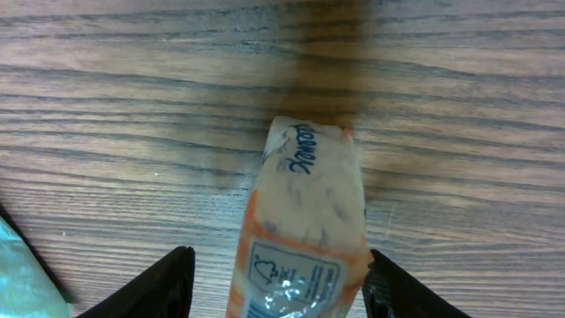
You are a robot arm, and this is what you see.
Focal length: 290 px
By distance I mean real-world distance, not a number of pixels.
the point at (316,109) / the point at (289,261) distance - 0.047 m
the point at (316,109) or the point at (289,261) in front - the point at (289,261)
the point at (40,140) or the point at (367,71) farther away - the point at (40,140)
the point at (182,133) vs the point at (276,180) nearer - the point at (276,180)
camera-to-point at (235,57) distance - 0.085 m
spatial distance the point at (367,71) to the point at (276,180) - 0.042 m
